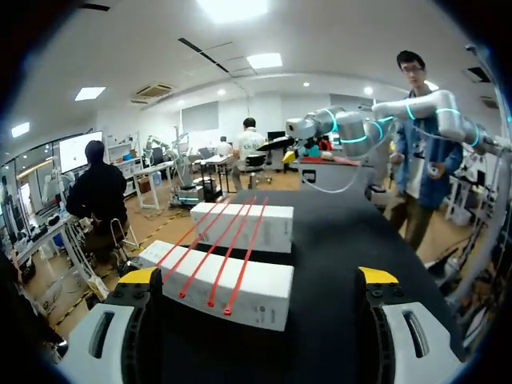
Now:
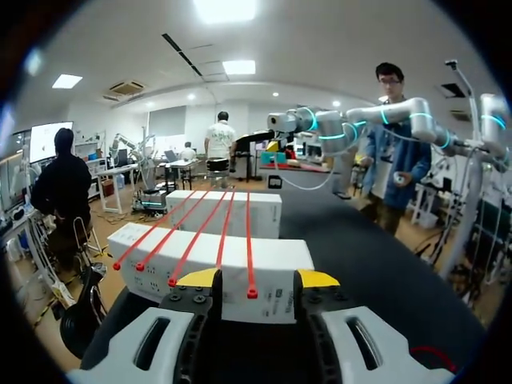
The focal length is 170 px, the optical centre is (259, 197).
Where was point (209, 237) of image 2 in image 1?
[215, 258]
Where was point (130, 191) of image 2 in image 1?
[167, 187]
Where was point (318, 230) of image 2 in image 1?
[334, 239]
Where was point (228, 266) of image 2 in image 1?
[223, 287]
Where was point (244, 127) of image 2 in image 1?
[278, 118]
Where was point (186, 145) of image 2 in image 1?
[222, 139]
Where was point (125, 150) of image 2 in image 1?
[160, 148]
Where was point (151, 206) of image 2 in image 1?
[188, 201]
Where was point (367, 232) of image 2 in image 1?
[384, 242]
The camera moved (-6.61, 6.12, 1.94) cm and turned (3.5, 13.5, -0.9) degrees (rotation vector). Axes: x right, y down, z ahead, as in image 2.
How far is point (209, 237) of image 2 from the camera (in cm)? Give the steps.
In image 1: (215, 258)
Lens distortion: small
Without the rotation = (215, 258) rotated by (-3.5, -13.5, 0.9) degrees = (165, 276)
Parallax in x = 165 - 209 = -44 px
Pixels from centre = 165 - 259 = -94 px
Depth = (focal length * move right - pixels from centre * move ahead) / parallax = (170 * (-6.61) - (-94) * 1.94) / (-44) = (-1123.7 - (-182.36)) / (-44) = -941.34 / (-44) = 21.4 cm
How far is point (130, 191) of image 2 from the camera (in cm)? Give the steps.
In image 1: (167, 187)
Lens distortion: too large to triangulate
Depth by eye ≈ 347.7 cm
